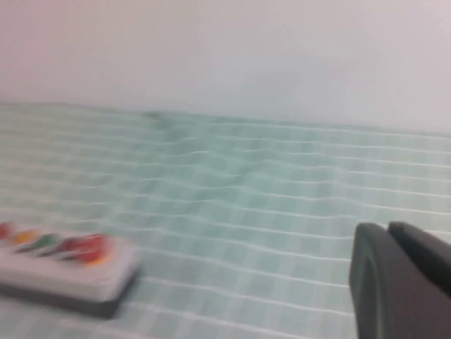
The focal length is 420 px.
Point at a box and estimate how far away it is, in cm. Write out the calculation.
Position in the image: (67, 271)
Edge pixels: (62, 307), (72, 231)
Span in the image = √((72 - 62)² + (307 - 231)²) = 77 px
True span ≈ 9.2 cm
Distance from the camera = focal length · true span / span in the image = 420 · 9.2 / 77 = 50.2 cm
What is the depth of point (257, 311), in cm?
50.3
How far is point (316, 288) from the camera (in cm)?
52.2
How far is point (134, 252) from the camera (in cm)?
52.4
